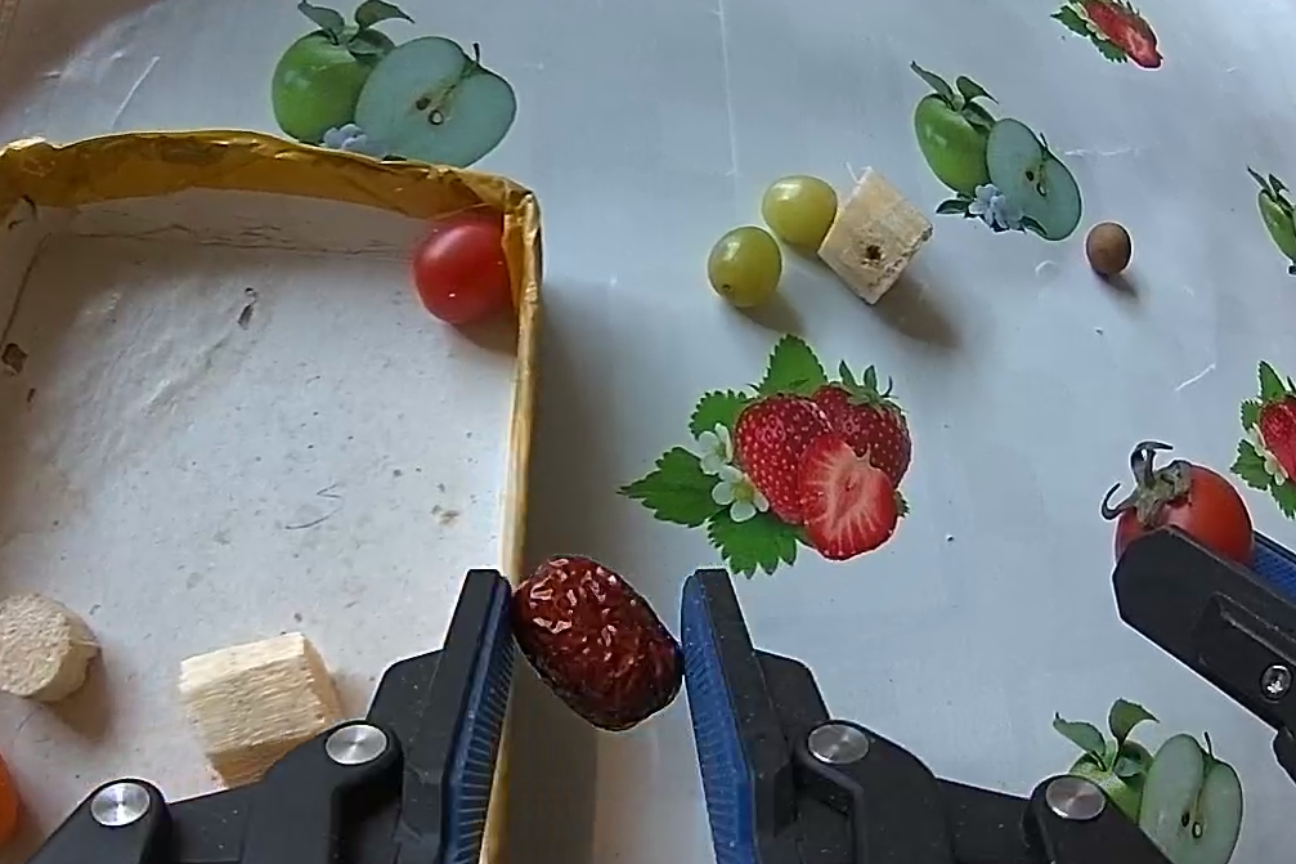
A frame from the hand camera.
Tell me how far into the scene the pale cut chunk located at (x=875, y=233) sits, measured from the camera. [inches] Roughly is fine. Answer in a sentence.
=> The camera is separated from the pale cut chunk located at (x=875, y=233) by 10in.
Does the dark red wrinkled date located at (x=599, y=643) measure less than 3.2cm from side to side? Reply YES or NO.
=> YES
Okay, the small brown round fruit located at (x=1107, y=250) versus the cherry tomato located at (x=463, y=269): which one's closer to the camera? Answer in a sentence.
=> Of the small brown round fruit located at (x=1107, y=250) and the cherry tomato located at (x=463, y=269), the camera is closer to the cherry tomato.
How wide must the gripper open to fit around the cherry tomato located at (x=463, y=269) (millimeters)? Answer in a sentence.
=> A gripper closing on the cherry tomato located at (x=463, y=269) needs an opening of about 28mm.
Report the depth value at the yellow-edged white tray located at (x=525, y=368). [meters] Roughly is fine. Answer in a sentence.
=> The yellow-edged white tray located at (x=525, y=368) is at a depth of 0.19m.
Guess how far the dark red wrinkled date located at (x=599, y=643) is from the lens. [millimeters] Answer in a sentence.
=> Looking through the camera, the dark red wrinkled date located at (x=599, y=643) is about 114mm away.
